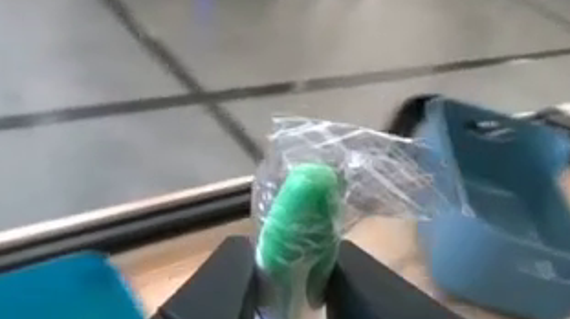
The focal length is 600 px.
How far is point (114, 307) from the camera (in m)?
0.32
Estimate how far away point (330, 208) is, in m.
0.09
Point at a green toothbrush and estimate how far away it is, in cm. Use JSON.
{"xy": [297, 231], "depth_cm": 8.7}
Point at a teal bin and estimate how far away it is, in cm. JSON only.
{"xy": [514, 259], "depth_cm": 41.8}
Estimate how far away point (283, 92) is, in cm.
266.4
